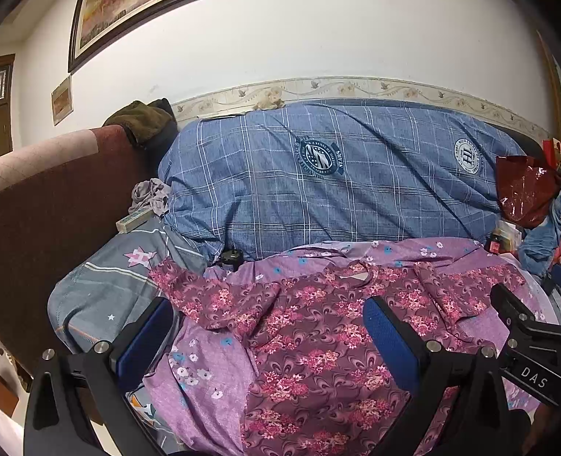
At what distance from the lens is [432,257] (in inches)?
19.77

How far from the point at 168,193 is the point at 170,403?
2.097 feet

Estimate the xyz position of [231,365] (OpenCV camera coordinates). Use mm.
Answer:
(-84, 243, 338)

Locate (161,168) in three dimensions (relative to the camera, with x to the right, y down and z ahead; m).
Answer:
(-0.443, -0.228, 0.744)

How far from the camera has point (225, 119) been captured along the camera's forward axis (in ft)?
2.22

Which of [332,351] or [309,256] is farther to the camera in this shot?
[309,256]

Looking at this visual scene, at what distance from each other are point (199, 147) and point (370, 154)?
20.64 inches

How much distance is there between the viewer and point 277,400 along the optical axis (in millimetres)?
260

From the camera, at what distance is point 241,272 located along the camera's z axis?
59.8 centimetres

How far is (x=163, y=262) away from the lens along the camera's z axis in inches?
20.14

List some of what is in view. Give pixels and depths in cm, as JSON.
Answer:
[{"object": "lilac flowered sheet", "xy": [202, 374], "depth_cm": 31.8}, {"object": "rolled blue plaid quilt", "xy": [334, 176], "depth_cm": 60.9}, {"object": "grey pillow", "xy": [107, 286], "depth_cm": 38.4}]

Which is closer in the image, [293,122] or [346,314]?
[346,314]

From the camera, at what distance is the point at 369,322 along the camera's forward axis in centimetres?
10.2

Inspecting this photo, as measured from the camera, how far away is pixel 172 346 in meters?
0.37

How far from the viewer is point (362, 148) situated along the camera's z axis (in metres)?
0.59

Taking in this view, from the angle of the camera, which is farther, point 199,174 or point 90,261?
point 199,174

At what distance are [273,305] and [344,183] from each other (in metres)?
0.38

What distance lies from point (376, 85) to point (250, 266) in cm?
84.5
